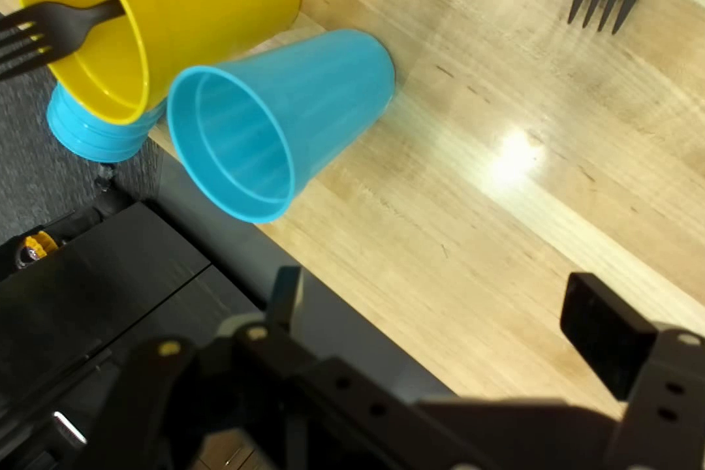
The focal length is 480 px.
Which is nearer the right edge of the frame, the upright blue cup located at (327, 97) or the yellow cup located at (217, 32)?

The upright blue cup

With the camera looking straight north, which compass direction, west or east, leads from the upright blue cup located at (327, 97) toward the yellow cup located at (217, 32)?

West

